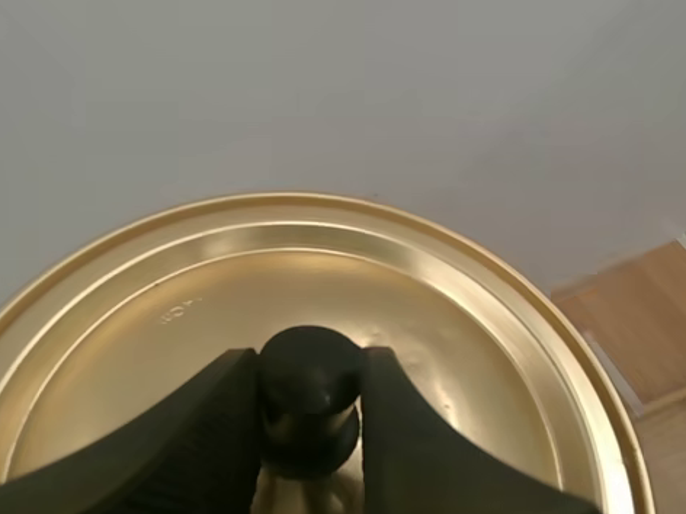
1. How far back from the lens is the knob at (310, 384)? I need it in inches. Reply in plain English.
It's about 4.6 inches away.
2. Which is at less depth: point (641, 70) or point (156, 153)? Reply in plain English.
That would be point (156, 153).
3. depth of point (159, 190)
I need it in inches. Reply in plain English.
Roughly 12.8 inches.
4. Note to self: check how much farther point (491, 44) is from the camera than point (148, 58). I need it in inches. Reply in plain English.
That's about 2.3 inches.
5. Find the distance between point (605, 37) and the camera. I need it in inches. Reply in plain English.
Depth: 13.9 inches.
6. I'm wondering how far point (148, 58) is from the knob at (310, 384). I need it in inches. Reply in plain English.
It comes to 8.2 inches.
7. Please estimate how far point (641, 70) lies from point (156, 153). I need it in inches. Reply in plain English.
roughly 13.0 inches
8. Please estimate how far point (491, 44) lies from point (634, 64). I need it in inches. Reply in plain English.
roughly 5.1 inches
